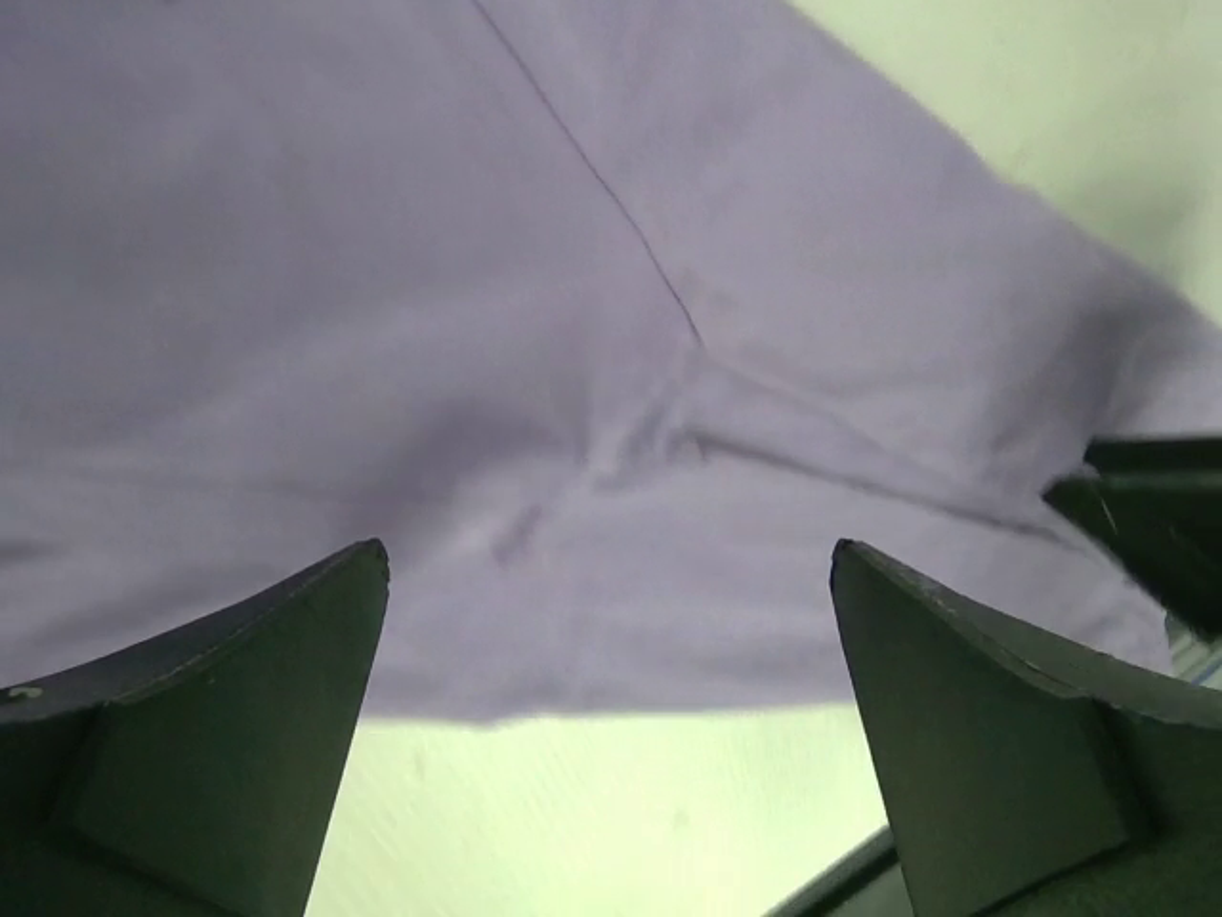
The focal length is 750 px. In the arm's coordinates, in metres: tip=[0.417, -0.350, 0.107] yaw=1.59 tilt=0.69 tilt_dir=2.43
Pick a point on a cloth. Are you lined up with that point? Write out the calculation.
Cloth: pixel (480, 287)
Spot straight below the gripper: (467, 429)
Error right in the picture: about 0.008 m
Error up in the picture: about 0.040 m
Picture right, in the arm's axes = (cos(yaw), sin(yaw)) = (cos(1.59), sin(1.59)) = (-0.019, 1.000)
Picture up, in the arm's axes = (-sin(yaw), cos(yaw)) = (-1.000, -0.019)
Move = error right * picture right + error up * picture up = 0.008 * (-0.019, 1.000) + 0.040 * (-1.000, -0.019) = (-0.040, 0.007) m
New position = tip + move = (0.417, -0.350) + (-0.040, 0.007) = (0.377, -0.343) m
Distance to move = sqrt((-0.040)^2 + 0.007^2) = 0.041 m
Lined up (within 0.02 m)? 0.041 >= 0.02, so no
